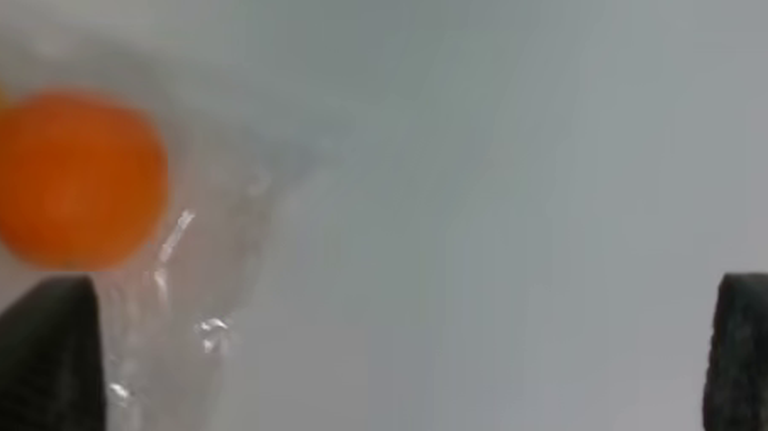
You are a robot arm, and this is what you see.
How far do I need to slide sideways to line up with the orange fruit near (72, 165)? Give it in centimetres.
11.4cm to the left.

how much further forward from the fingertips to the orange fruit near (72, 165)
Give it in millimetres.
275mm.

